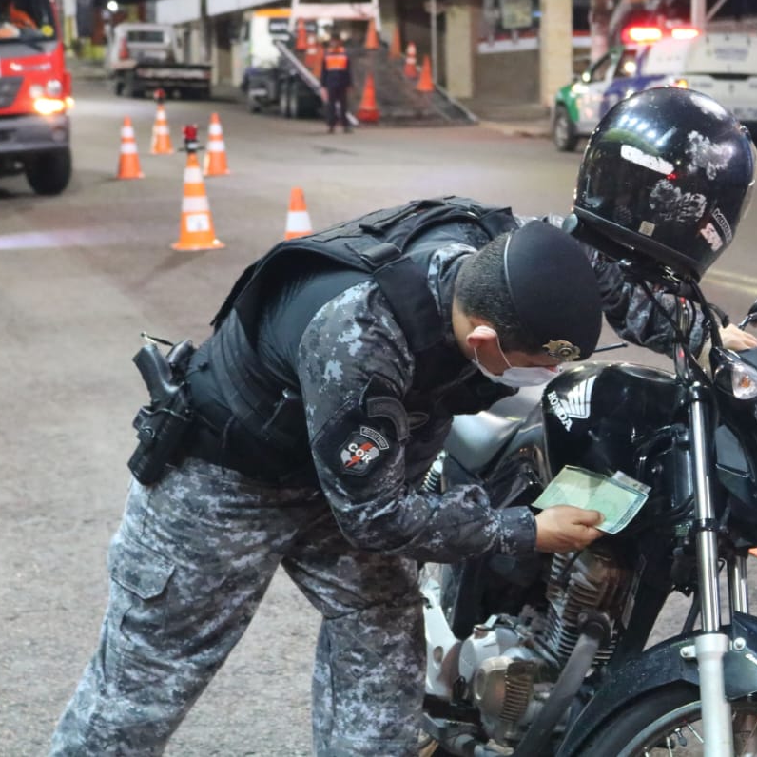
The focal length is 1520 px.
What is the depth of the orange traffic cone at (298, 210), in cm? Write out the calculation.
Endpoints: (298, 186), (298, 237)
True size ~ 34.7 cm
Size in the image = 237 - 186 = 51 px
Distance = focal length * true size / size in the image = 1520 * 34.7 / 51 = 1034.2 cm
